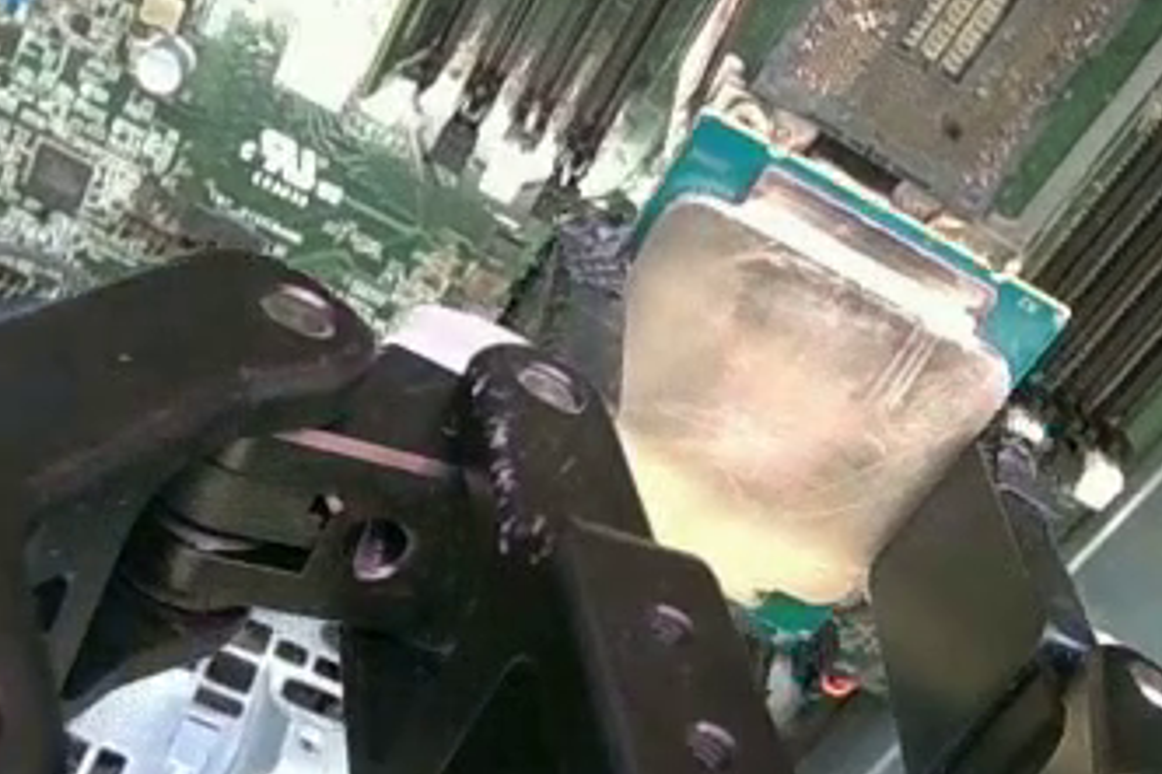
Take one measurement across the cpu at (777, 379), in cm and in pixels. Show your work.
True size ≈ 4.0 cm
Endpoints: (625, 289), (936, 473)
Size in pixels = sqrt((936 - 625)^2 + (473 - 289)^2) = 361 px
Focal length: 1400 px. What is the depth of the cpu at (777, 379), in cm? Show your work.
Distance from the camera = focal length * true size / size in pixels = 1400 * 4.0 / 361 = 15.5 cm
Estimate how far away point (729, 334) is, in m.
0.141
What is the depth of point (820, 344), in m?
0.142
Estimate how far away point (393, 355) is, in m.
0.118
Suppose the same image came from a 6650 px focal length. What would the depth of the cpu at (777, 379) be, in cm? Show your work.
Distance from the camera = focal length * true size / size in pixels = 6650 * 4.0 / 361 = 73.7 cm
